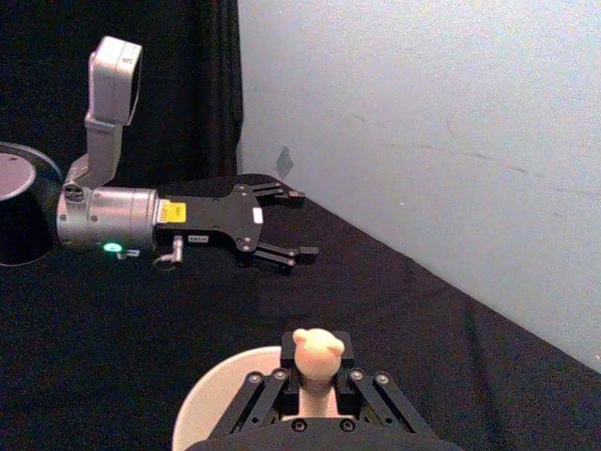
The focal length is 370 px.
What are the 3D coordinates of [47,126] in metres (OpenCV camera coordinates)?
(-0.541, -0.214, 0.790)

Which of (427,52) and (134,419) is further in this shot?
(427,52)

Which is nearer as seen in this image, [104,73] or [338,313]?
[104,73]

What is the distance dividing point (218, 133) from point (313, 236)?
0.461m

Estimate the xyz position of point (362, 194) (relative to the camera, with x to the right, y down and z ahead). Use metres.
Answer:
(0.110, -0.053, 0.636)

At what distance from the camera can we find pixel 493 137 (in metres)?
0.432

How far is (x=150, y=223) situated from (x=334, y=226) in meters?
0.378

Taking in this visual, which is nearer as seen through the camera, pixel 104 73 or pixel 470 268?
pixel 104 73

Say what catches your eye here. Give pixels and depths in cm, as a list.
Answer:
- knob [314,393]: 14.3 cm

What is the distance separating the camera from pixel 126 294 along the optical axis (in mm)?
443

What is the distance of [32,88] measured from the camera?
2.471 feet

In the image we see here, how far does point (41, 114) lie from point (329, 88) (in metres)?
0.612

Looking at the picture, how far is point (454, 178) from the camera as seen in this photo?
48.4 centimetres

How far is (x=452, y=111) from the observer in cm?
46.8

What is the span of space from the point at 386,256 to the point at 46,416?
0.447 m

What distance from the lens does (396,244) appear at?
59.1 centimetres

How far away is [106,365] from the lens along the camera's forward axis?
345 millimetres

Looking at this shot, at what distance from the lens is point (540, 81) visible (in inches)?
14.98
